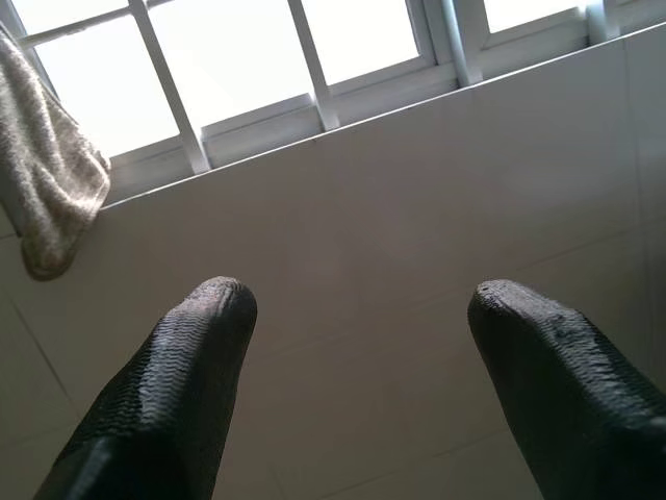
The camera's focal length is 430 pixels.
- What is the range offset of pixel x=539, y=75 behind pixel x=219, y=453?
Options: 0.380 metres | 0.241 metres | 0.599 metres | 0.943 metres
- 0.380 metres
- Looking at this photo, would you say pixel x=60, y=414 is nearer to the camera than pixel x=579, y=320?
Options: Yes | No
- No
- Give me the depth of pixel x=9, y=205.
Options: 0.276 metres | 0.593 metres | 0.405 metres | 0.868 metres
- 0.405 metres
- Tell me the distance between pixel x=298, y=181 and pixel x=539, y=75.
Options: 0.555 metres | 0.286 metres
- 0.286 metres
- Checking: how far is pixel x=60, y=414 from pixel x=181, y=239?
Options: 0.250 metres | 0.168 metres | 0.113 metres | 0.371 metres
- 0.250 metres
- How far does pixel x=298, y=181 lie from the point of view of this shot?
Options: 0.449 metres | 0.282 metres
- 0.449 metres
